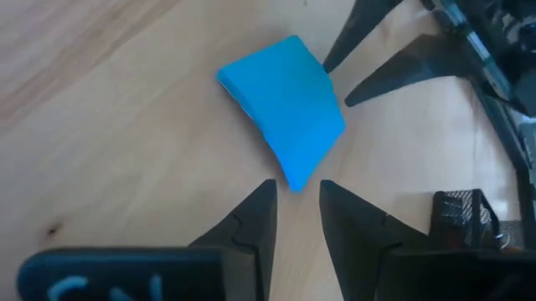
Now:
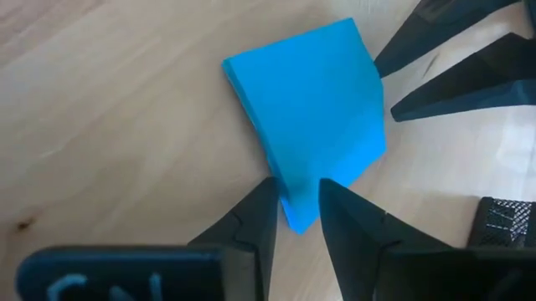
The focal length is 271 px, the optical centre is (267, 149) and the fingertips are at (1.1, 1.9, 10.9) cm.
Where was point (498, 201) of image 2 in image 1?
[448, 193]
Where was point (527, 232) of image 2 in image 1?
[472, 216]
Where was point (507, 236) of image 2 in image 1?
[458, 222]
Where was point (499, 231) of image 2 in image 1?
[452, 218]
